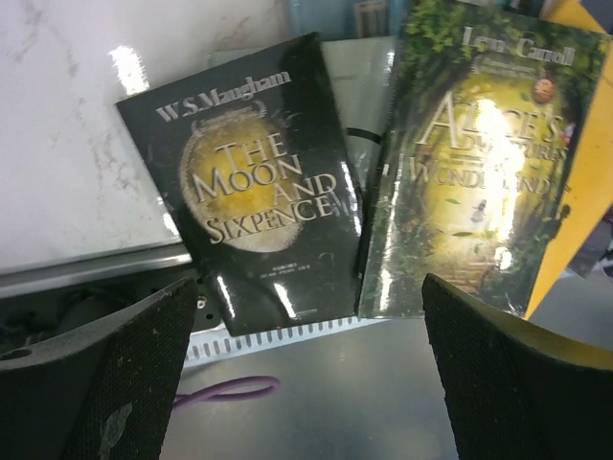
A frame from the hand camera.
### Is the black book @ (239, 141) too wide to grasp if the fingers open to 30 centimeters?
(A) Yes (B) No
(B) No

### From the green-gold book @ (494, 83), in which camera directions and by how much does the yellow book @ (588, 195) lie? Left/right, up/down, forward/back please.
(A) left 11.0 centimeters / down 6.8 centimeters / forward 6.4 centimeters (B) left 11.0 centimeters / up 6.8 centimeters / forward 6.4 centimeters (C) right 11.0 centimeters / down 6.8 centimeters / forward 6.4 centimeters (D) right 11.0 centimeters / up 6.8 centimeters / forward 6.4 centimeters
(C) right 11.0 centimeters / down 6.8 centimeters / forward 6.4 centimeters

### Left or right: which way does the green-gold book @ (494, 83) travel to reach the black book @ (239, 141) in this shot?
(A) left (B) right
(A) left

